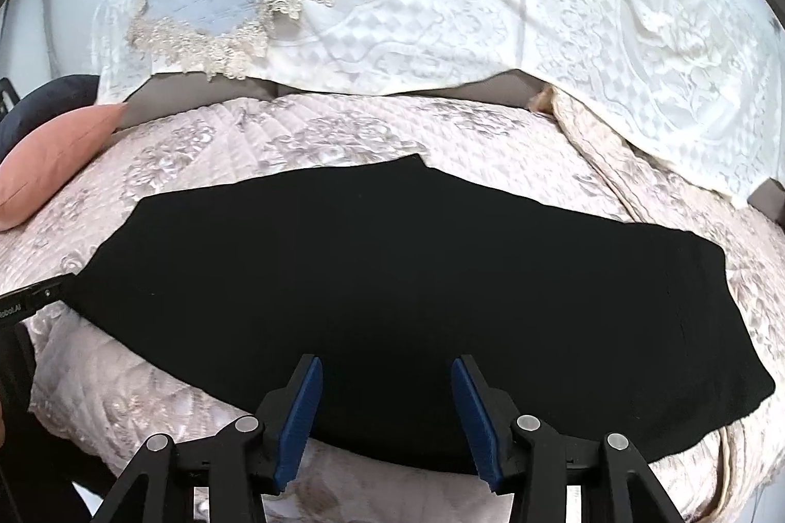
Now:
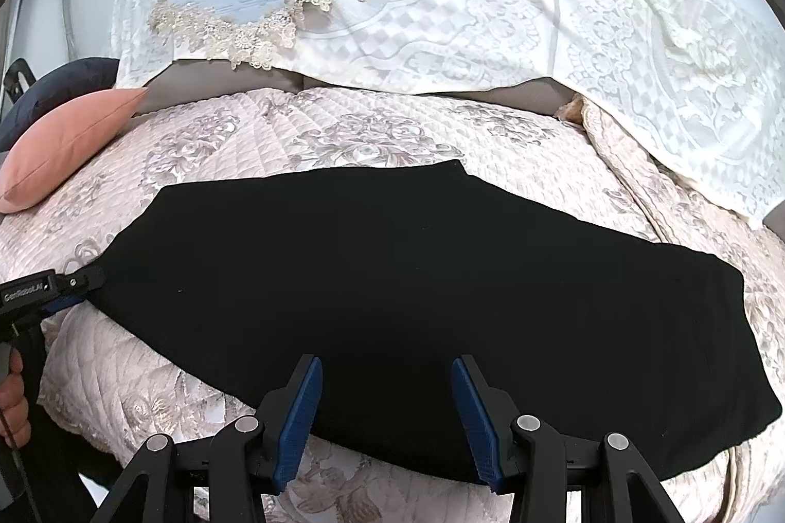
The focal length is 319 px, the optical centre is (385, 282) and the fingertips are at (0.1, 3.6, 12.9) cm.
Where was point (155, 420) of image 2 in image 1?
[132, 416]
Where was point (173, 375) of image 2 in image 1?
[146, 372]
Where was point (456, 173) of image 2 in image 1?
[417, 166]
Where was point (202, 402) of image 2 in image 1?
[172, 396]
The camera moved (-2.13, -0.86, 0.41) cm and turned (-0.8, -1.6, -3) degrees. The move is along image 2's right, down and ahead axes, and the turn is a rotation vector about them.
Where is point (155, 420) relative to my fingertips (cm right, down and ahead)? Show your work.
In image 1: (132, 416)
Lens distortion: too large to triangulate
Estimated depth ≈ 13.5 cm
Right of the camera ≈ -13.3 cm
Down from the camera ≈ 8.0 cm
From the fingertips = (right, down, depth) − fingertips = (-13.3, 8.0, 13.5) − (0.1, 3.6, 12.9) = (-13.4, 4.4, 0.6) cm
Would closing now pinch that exact spot? no
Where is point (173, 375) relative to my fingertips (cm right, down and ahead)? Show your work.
In image 1: (146, 372)
Lens distortion: too large to triangulate
Estimated depth ≈ 15.2 cm
Right of the camera ≈ -12.6 cm
Down from the camera ≈ 5.5 cm
From the fingertips = (right, down, depth) − fingertips = (-12.6, 5.5, 15.2) − (0.1, 3.6, 12.9) = (-12.7, 1.9, 2.3) cm
Would closing now pinch that exact spot? no
